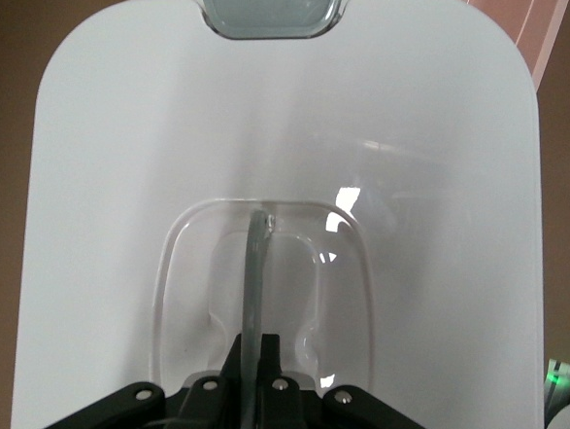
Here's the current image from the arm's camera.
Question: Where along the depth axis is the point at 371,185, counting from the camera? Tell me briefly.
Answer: Looking through the camera, the point at 371,185 is about 16.3 cm away.

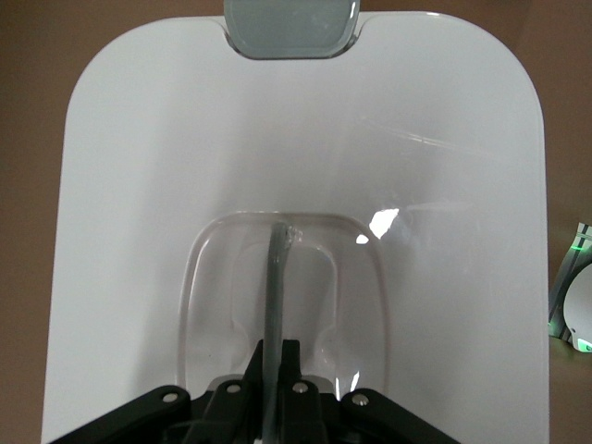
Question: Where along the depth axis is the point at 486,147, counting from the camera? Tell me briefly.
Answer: Looking through the camera, the point at 486,147 is about 16.0 cm away.

